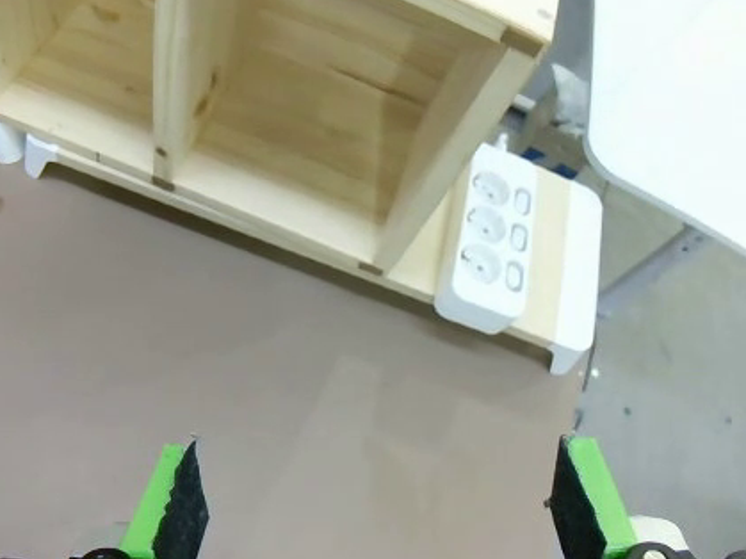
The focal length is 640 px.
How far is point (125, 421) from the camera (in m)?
0.487
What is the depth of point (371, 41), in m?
0.558
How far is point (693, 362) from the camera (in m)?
1.827
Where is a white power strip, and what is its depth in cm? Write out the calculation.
Location: (486, 273)
Edge pixels: (448, 232), (531, 246)
Apparent span = √((531 − 448)² + (246 − 232)²) = 84 px
Real span ≈ 7.6 cm
Distance from the camera = focal length × real span / apparent span = 640 × 7.6 / 84 = 57.9 cm
